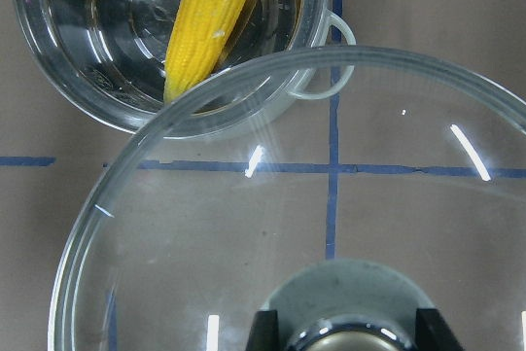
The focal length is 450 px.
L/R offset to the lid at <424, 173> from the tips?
10.8 cm to the right
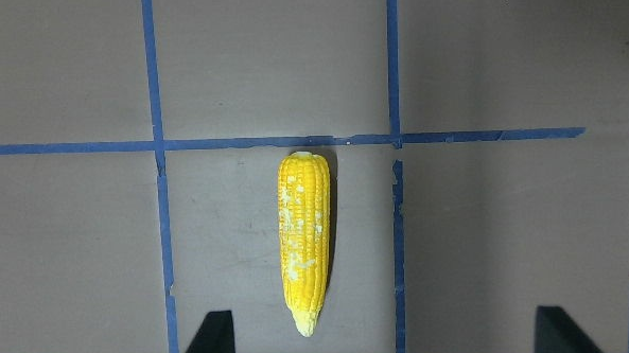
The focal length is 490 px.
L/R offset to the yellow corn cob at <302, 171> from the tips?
5.1 cm to the left
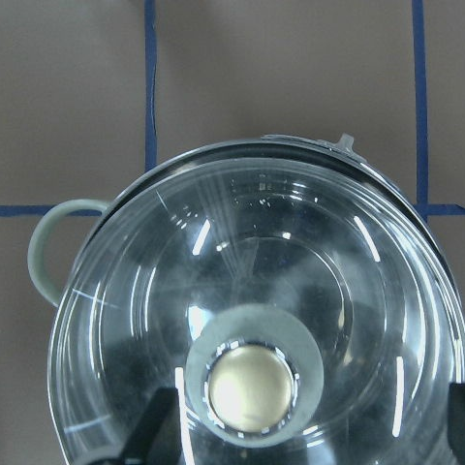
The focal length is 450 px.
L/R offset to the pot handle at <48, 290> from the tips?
15.4 cm to the left
